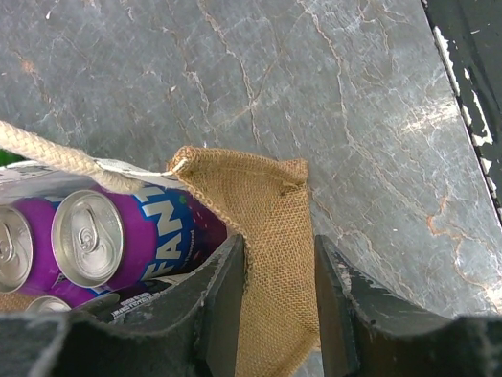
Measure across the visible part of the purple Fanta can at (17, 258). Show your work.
Physical span: about 5.4 cm
Endpoints: (16, 202), (18, 290)
Span in the image = sqrt((18 - 16)^2 + (290 - 202)^2) = 88 px
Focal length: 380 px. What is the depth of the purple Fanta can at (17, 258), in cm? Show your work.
Distance = focal length * physical span / span in the image = 380 * 5.4 / 88 = 23.3 cm
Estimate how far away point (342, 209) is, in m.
0.269
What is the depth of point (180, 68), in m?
0.318
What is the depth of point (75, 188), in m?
0.246
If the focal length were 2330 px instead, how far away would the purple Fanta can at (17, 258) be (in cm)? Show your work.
Distance = focal length * physical span / span in the image = 2330 * 5.4 / 88 = 143.0 cm
